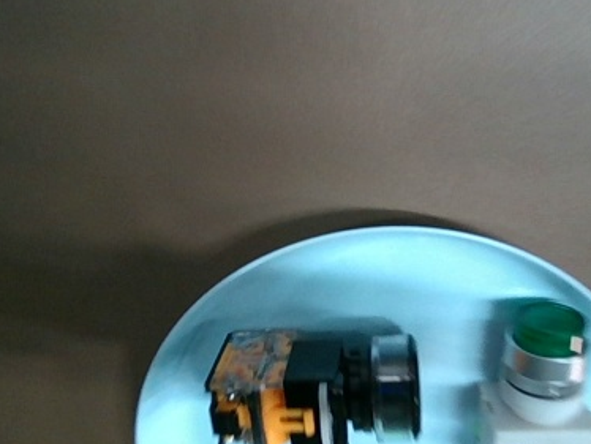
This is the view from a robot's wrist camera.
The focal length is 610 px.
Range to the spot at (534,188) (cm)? about 19.3 centimeters
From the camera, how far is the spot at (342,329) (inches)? about 8.6 inches
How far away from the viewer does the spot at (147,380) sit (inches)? about 8.6 inches
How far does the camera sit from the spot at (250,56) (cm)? about 18.8 centimeters
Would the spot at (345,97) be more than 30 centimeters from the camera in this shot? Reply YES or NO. NO
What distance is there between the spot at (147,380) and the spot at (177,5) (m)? about 0.124 meters
